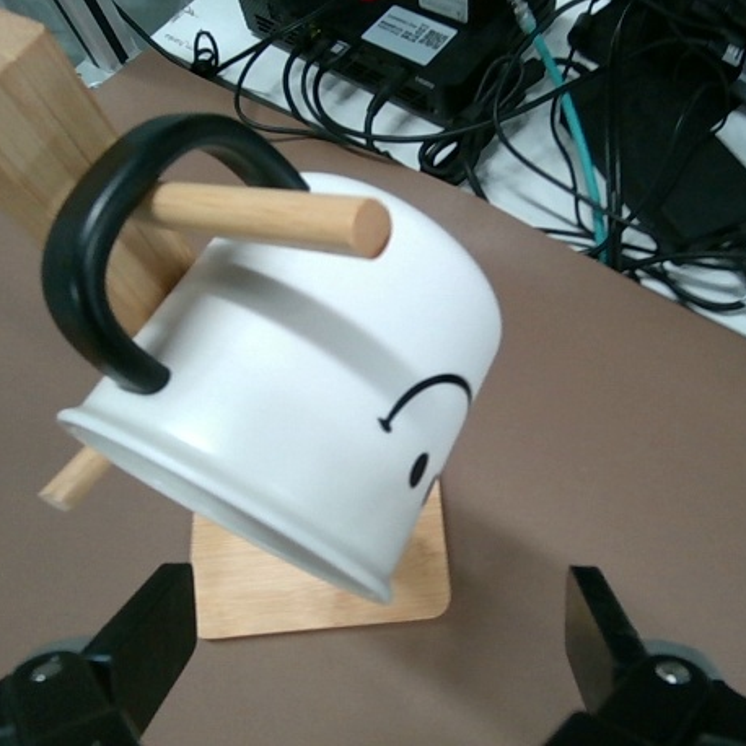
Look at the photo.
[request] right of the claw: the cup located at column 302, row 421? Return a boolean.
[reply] False
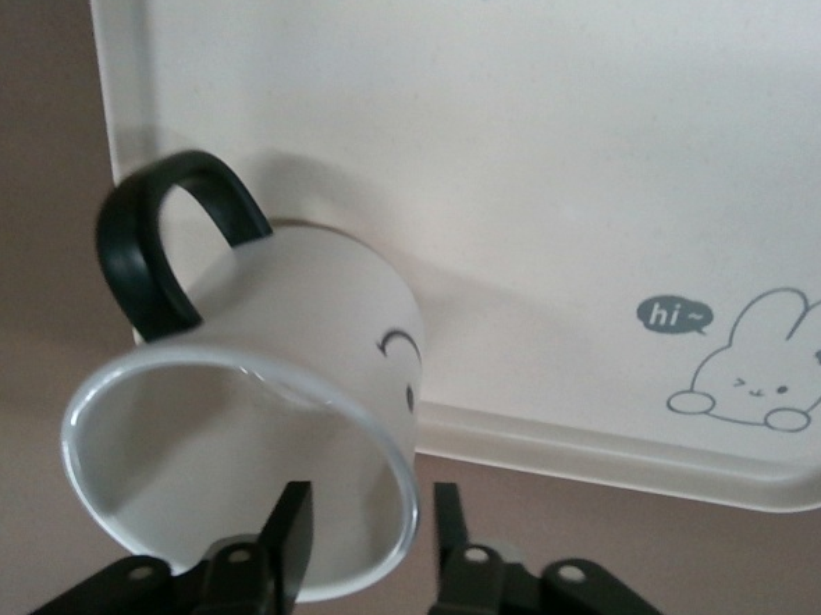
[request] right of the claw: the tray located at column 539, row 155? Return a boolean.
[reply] True
